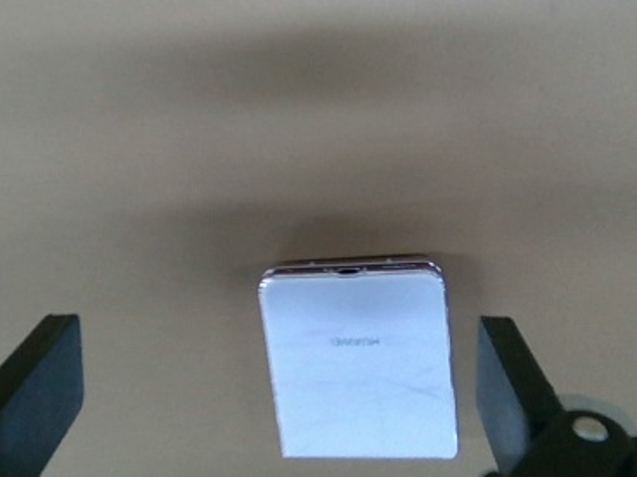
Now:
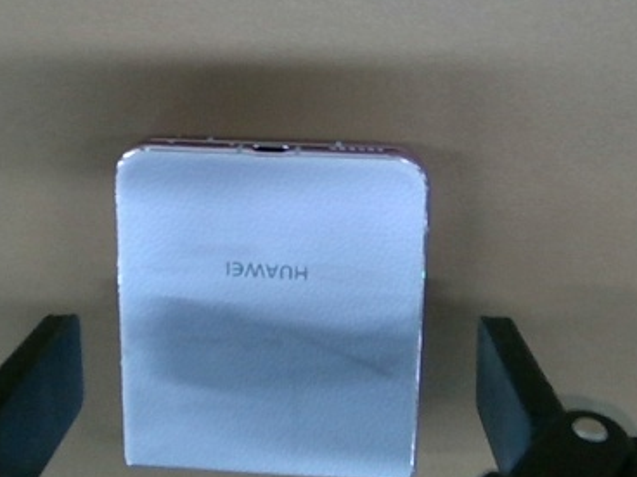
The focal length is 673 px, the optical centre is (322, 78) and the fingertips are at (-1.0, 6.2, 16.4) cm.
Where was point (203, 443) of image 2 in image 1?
[329, 442]
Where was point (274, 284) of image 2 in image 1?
[360, 349]
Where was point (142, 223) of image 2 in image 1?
[278, 320]
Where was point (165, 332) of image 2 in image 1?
[299, 380]
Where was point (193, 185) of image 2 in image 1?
[305, 297]
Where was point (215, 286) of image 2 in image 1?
[326, 352]
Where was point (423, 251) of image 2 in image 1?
[446, 321]
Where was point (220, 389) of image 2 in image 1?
[336, 411]
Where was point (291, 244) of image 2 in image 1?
[367, 325]
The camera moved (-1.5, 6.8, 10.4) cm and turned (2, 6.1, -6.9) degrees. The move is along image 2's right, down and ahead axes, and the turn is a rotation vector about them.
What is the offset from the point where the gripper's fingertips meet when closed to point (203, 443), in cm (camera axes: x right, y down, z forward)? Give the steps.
Match in image 1: (329, 442)
Lens distortion: small, but there's too little parallax to triangulate reliably
Depth by eye ≈ 16.6 cm
Right of the camera = (x - centre x) * depth / focal length = (203 - 322) * 16.6 / 673 = -2.9 cm
Down from the camera = (y - centre y) * depth / focal length = (443 - 78) * 16.6 / 673 = 9.0 cm
From the fingertips = (right, down, depth) - fingertips = (-2.9, 9.0, 16.6) - (-1.0, 6.2, 16.4) = (-1.9, 2.8, 0.2) cm
Between the fingers? no
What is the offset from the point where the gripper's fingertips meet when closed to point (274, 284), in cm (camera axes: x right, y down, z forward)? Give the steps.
Match in image 1: (360, 349)
Lens distortion: small
Without the rotation = (360, 349) rotated by (-2, -6.1, 6.9) degrees = (254, 376)
Parallax in y = 376 - 284 = 92 px
Pixels from centre = 376 - 78 = 298 px
Depth = (focal length * move down - pixels from centre * move ahead) / parallax = (673 * 6.8 - 298 * 10.4) / 92 = (4576.4 - 3099.2) / 92 = 1477.2 / 92 = 16.1 cm
Right of the camera = (x - centre x) * depth / focal length = (274 - 322) * 16.1 / 673 = -1.1 cm
Down from the camera = (y - centre y) * depth / focal length = (284 - 78) * 16.1 / 673 = 4.9 cm
From the fingertips = (right, down, depth) - fingertips = (-1.1, 4.9, 16.1) - (-1.0, 6.2, 16.4) = (-0.1, -1.3, -0.3) cm
Between the fingers? maybe
